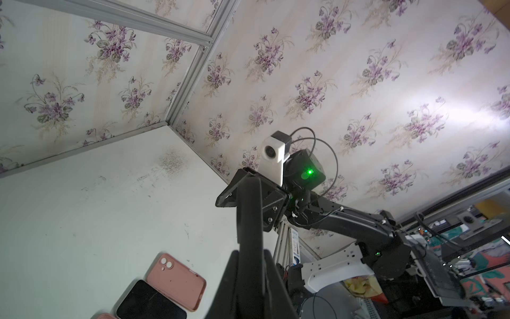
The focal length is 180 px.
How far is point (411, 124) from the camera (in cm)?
62.4
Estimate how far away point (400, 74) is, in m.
0.588
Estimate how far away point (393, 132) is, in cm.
64.9
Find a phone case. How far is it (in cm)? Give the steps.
Pixel: (172, 278)
Endpoints: (153, 266), (201, 298)
Size in pixels = √((201 - 153)² + (298 - 266)²) = 58 px
Actual size ≈ 15.2 cm
Distance from the camera = focal length × actual size / size in pixels = 180 × 15.2 / 58 = 47.2 cm
